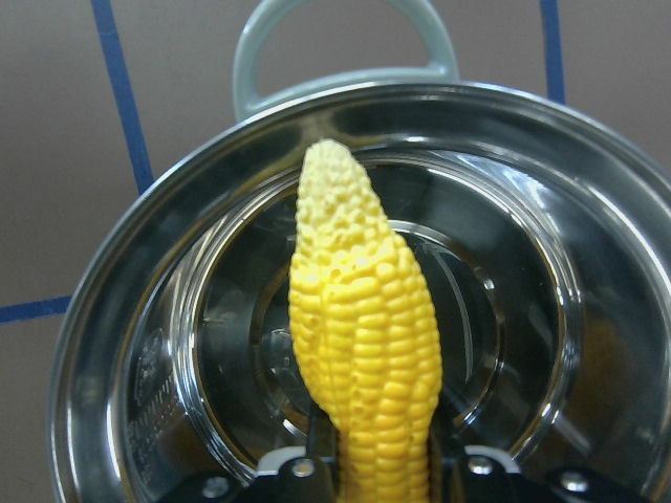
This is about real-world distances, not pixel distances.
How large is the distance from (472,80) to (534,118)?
137 millimetres

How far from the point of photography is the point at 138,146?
0.885 ft

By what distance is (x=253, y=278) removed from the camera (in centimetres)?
24.2

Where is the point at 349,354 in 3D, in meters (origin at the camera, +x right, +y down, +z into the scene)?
(0.003, 0.028, 0.132)

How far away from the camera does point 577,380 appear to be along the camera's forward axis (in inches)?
8.98

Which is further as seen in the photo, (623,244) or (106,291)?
(623,244)

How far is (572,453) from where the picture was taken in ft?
0.737

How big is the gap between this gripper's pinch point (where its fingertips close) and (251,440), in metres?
0.117

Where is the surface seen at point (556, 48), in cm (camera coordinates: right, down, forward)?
(12.0, -11.3, 27.0)

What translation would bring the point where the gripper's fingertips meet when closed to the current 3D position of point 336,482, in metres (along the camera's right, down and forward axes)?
(-0.013, 0.003, -0.031)

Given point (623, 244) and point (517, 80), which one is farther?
point (517, 80)

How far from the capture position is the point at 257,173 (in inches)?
6.12

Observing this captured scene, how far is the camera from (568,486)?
0.339 feet

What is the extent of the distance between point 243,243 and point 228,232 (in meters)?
0.016

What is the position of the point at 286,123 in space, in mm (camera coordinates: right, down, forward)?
(-16, -38, 144)

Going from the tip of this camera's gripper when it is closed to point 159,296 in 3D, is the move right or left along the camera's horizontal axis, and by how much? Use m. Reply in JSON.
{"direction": "left", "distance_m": 0.078}

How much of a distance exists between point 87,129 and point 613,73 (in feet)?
0.971

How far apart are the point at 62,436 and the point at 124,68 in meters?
0.192

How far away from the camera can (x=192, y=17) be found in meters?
0.259

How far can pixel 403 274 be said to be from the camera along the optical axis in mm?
131

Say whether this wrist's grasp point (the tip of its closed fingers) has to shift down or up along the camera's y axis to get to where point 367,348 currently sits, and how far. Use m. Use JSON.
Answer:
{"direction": "up", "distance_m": 0.032}

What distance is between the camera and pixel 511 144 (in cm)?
15.5

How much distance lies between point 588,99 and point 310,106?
206 mm

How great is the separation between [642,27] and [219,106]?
0.785 feet

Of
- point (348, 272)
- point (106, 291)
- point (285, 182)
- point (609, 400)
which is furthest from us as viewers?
point (609, 400)

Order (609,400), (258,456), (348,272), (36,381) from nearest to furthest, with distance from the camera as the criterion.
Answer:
(348,272) → (609,400) → (258,456) → (36,381)

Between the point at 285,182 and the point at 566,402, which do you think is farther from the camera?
the point at 566,402
